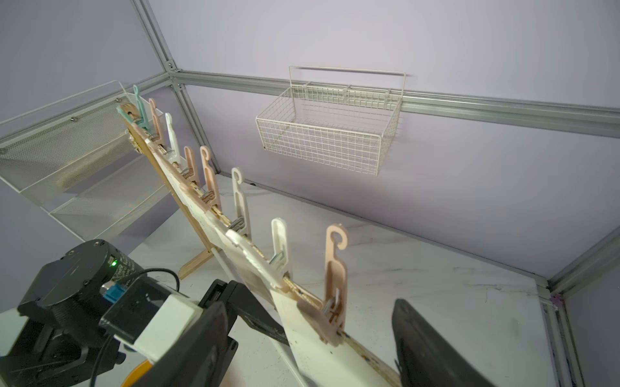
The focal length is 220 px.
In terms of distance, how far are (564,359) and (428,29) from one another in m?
0.68

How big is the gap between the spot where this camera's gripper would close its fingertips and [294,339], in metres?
0.11

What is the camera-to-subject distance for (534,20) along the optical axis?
315 mm

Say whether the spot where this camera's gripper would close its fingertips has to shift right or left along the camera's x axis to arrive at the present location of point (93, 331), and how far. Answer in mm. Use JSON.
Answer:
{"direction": "left", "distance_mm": 207}

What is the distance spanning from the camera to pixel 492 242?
0.57 m

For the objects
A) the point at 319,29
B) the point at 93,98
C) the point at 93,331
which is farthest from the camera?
the point at 93,98

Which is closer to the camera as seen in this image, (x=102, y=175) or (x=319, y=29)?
(x=319, y=29)

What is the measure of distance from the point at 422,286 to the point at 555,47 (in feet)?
1.64

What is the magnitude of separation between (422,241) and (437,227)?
0.06 metres

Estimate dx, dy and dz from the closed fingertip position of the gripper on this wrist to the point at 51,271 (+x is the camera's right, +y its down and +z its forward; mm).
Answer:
(-237, 21, 107)

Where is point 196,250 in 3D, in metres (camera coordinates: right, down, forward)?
(-0.357, 0.186, 0.706)

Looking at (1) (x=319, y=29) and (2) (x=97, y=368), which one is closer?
(2) (x=97, y=368)

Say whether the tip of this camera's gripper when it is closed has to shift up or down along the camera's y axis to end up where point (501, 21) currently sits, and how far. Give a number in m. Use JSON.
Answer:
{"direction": "up", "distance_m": 0.289}

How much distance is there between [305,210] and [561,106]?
0.63m

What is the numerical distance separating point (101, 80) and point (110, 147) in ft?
0.71

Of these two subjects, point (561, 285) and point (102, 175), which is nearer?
point (561, 285)

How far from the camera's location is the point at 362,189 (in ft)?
2.22

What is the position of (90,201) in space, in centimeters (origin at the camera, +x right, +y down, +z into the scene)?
(-61.8, 3.2, 62.1)

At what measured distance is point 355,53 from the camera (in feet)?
1.48

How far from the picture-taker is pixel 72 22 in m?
0.53

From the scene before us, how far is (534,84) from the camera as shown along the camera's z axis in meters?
0.35

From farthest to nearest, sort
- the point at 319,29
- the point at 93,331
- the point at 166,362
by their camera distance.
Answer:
the point at 319,29, the point at 93,331, the point at 166,362

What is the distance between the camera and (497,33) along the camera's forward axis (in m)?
0.34

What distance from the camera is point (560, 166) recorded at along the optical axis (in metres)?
0.41

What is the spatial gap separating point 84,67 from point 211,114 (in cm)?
33.0

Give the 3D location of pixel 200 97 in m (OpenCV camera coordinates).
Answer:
(-0.375, -0.304, 0.769)

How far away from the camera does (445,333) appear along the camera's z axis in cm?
48.9
